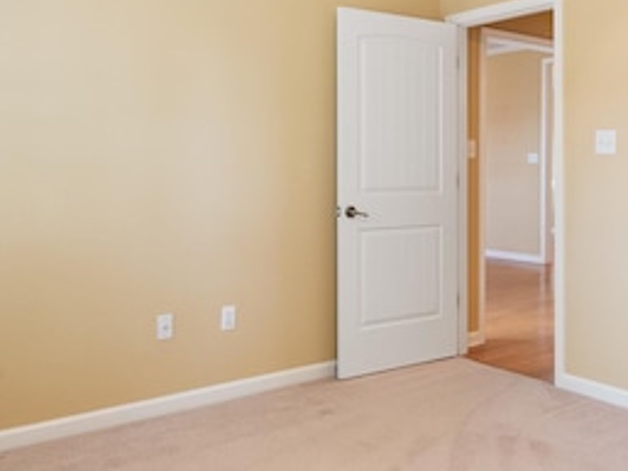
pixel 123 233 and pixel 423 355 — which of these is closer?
pixel 123 233

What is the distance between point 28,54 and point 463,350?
2.90m

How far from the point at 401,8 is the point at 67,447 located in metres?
2.93

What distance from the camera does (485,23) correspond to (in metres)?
4.15

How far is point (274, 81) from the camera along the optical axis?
12.7ft

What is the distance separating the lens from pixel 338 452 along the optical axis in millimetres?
3049

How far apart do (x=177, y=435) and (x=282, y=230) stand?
1.16 meters

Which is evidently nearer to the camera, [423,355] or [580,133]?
[580,133]

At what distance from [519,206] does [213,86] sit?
5698 mm

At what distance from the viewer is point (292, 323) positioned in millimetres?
4017

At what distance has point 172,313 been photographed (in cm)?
369

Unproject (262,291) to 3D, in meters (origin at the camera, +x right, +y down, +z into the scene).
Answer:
(-0.24, 0.29, 3.92)

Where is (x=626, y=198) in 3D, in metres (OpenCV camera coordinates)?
(1.56, -0.18, 3.23)

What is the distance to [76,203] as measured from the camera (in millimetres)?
3420

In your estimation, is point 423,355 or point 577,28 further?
point 423,355

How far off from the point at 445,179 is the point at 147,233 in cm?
177

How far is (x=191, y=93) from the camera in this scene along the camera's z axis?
3637mm

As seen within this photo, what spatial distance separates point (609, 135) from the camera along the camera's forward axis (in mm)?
3285

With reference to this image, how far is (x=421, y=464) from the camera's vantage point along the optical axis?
112 inches

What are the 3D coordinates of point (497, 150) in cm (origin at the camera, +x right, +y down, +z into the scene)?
(240, -112, 874)

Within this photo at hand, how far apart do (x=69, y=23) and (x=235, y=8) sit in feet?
2.63
